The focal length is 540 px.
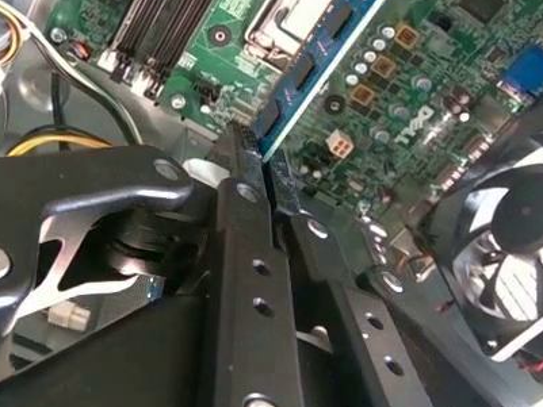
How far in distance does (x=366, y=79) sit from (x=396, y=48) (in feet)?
0.071

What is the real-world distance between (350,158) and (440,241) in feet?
0.253

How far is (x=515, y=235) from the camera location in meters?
0.236

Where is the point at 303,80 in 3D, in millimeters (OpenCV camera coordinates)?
(9, -36, 157)

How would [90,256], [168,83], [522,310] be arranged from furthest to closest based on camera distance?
[168,83]
[522,310]
[90,256]

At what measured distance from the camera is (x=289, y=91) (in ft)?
0.530

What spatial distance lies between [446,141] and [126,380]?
28.7 cm

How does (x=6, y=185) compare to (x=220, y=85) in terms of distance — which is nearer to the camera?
(x=6, y=185)

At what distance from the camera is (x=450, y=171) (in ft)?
1.088

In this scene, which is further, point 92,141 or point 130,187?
point 92,141

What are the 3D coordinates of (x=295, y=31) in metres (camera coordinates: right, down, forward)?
(0.012, -0.088, 0.276)

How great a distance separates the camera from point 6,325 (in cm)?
7.0

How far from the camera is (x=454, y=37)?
29.1 centimetres

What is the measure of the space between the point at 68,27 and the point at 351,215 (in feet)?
0.658

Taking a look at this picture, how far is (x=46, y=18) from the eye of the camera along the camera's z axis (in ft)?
0.887

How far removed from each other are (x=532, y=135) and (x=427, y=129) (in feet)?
0.231

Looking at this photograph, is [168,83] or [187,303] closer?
[187,303]

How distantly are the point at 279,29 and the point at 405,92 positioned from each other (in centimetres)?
8.1

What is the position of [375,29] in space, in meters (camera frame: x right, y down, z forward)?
(0.053, -0.090, 0.283)

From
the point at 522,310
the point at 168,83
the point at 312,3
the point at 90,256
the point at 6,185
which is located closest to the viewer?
the point at 6,185

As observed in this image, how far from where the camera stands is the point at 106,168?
0.103 metres

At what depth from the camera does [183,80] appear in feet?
0.951

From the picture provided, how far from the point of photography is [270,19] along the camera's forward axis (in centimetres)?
27.2
